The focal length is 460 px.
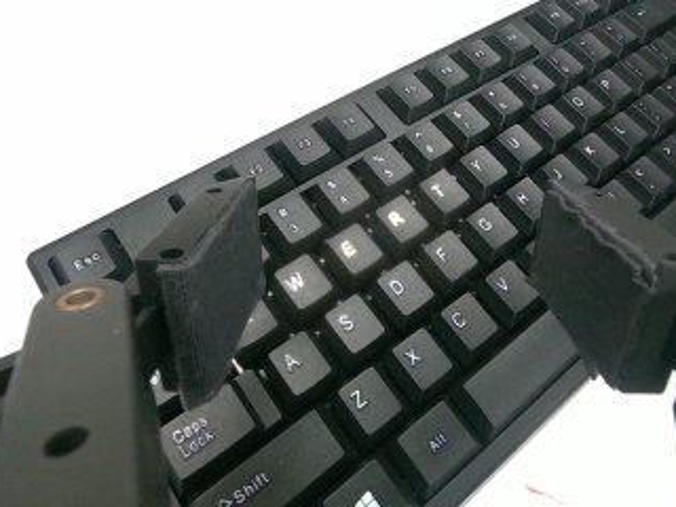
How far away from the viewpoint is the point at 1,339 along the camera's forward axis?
0.143 meters

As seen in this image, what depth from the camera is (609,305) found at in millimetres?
77

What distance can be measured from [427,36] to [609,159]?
0.344 feet

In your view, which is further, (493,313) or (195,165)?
(195,165)

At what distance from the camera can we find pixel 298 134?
0.521 feet

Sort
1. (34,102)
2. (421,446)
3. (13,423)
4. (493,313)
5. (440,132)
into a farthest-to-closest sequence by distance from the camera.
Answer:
(34,102), (440,132), (493,313), (421,446), (13,423)

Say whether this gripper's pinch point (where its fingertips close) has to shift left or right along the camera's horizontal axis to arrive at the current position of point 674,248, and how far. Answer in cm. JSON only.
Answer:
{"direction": "right", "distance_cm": 4.3}

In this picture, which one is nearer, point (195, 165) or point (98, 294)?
point (98, 294)

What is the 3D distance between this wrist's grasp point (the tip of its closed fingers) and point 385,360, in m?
0.042

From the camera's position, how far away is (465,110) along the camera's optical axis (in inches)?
6.60

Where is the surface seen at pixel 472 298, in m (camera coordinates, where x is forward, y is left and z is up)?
(0.137, -0.041, -0.014)

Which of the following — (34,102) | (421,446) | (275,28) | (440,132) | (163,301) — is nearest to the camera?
(163,301)

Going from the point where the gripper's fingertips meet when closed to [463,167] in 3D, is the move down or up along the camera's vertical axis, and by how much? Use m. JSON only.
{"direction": "up", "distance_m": 0.025}

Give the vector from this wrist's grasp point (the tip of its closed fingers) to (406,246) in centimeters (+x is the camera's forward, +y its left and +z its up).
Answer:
(3.6, -1.0, -0.2)

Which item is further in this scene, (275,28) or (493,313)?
(275,28)

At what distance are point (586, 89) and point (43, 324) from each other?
0.195m

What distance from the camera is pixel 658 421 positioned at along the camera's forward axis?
0.142 metres

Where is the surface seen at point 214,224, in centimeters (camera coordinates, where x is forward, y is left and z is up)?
(8.7, 2.3, 0.5)

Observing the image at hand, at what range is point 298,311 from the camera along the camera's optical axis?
0.432 ft

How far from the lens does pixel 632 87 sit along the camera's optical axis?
182 mm

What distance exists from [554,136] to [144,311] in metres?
0.152

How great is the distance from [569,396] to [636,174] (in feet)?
0.287

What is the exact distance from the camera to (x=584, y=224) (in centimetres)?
8.3

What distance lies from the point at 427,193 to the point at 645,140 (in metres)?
0.093

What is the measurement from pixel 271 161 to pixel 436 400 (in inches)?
3.58

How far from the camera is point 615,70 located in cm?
18.4

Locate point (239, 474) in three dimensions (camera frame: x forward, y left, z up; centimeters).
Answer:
(11.4, 2.4, -5.4)
